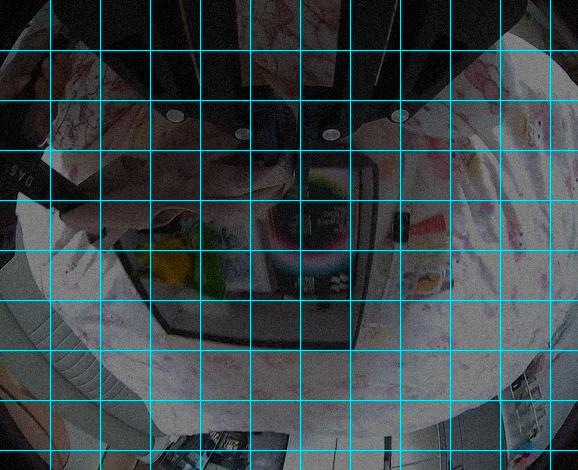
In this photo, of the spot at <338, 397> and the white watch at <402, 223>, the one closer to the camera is the white watch at <402, 223>.
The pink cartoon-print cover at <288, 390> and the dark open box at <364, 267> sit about 52.1 centimetres from each other.
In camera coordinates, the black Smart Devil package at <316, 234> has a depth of 25.2 centimetres.
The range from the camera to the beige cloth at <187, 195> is 11.0 centimetres.
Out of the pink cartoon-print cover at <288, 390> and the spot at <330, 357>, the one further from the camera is the pink cartoon-print cover at <288, 390>.
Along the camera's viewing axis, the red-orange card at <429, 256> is 27.4 centimetres out.
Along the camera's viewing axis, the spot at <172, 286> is 33.8 centimetres out.
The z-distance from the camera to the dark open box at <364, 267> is 21.6 centimetres.
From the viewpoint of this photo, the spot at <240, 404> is 67.1 centimetres away.
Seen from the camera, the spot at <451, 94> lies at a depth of 14.5 centimetres.
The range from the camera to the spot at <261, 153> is 9.3 centimetres.
